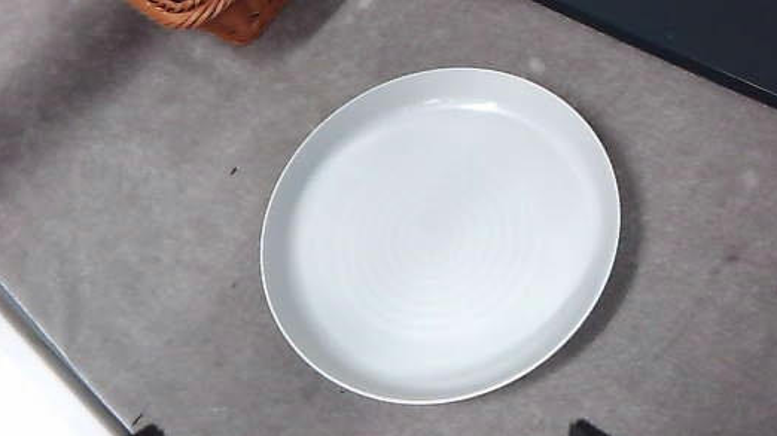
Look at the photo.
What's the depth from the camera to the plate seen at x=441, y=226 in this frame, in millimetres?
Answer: 356
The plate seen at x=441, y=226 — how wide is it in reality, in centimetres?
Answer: 19
